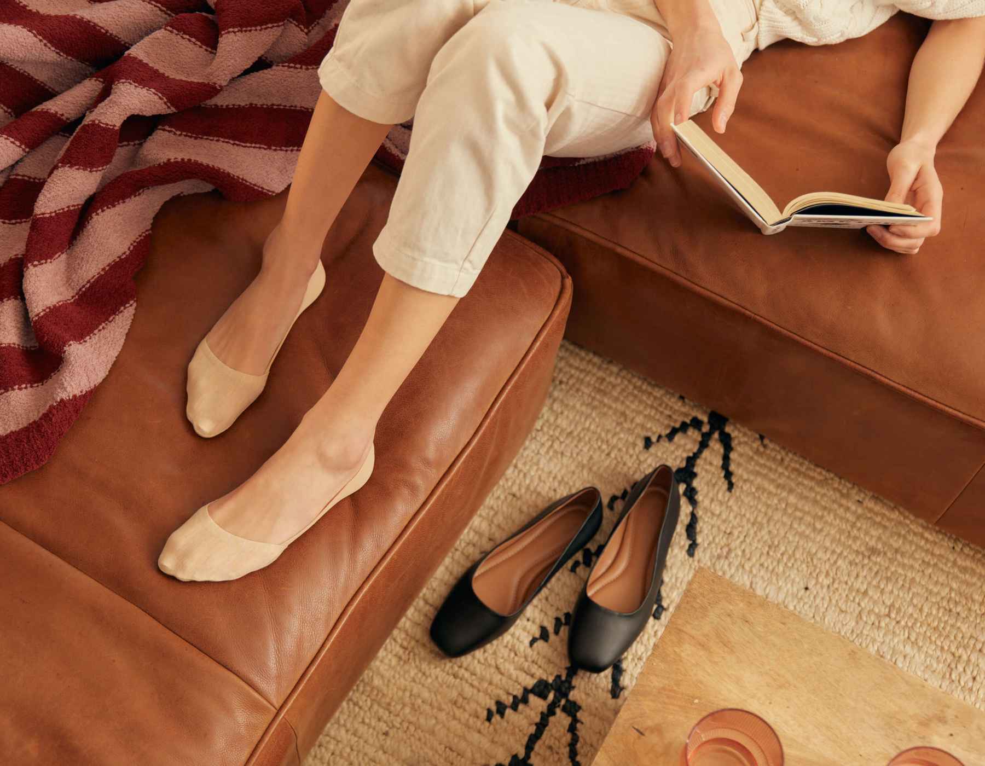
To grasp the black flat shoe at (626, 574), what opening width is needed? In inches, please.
about 3.0 in
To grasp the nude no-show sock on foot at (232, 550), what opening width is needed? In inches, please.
about 2.8 in
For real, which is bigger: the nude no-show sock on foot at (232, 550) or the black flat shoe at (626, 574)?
the black flat shoe
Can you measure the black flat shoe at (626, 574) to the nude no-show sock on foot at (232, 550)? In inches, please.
about 19.1 in
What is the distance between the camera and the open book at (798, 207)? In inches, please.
about 44.4 in
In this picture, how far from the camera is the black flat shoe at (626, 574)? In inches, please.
about 52.6 in
